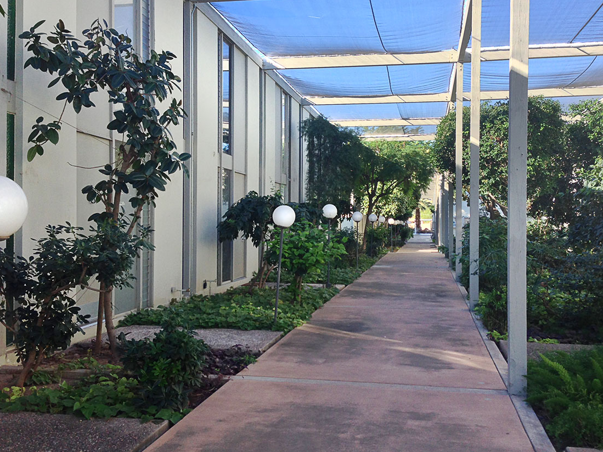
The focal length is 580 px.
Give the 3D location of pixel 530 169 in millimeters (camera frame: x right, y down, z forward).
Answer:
(6044, -1482, 15201)

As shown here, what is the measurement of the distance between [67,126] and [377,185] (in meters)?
20.9

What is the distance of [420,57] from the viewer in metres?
13.2

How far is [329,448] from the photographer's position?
145 inches

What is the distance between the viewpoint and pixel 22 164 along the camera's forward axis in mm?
5610

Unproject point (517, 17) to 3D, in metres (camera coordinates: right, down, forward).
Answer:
(1.89, -1.82, 5.03)

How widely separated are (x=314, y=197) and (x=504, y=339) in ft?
37.5

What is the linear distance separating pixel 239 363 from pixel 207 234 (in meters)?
5.22

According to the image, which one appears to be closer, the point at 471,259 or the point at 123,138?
the point at 123,138

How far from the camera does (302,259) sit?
9.41 m

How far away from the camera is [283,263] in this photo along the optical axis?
955cm

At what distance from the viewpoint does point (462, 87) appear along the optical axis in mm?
13301

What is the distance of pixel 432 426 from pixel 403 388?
986mm

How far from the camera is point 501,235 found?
1119cm

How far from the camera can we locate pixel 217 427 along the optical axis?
13.3ft

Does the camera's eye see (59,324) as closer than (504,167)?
Yes

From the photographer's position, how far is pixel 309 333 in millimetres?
7671

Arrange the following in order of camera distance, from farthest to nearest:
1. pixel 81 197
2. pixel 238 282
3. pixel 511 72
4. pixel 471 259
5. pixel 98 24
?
1. pixel 238 282
2. pixel 471 259
3. pixel 81 197
4. pixel 98 24
5. pixel 511 72

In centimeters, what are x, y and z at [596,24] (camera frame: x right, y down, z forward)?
(577, -395, 1124)

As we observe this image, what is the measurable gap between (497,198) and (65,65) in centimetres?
1337

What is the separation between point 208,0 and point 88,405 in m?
7.52

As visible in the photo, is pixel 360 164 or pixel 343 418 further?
pixel 360 164

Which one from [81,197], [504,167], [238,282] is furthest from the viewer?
[504,167]
